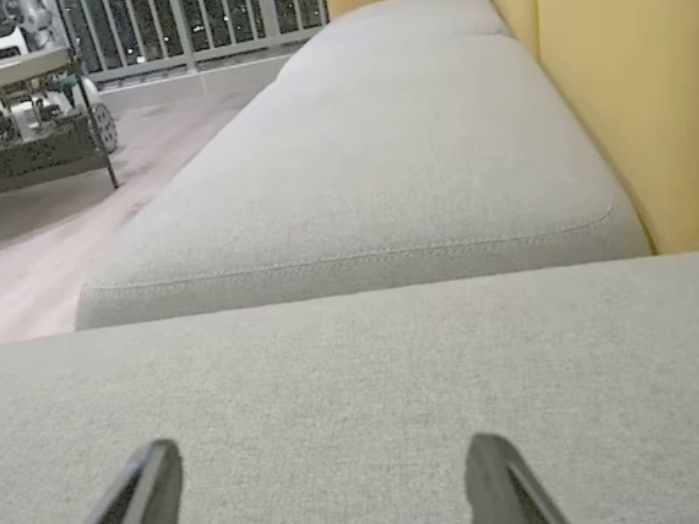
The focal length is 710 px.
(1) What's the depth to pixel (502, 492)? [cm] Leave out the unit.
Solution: 8.8
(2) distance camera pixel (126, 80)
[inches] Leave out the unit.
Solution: 148.7
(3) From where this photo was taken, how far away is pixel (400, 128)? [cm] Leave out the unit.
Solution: 87.6
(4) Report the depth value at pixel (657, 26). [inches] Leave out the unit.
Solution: 24.9
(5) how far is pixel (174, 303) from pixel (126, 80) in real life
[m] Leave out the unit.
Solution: 3.393
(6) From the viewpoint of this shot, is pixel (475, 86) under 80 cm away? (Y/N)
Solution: N
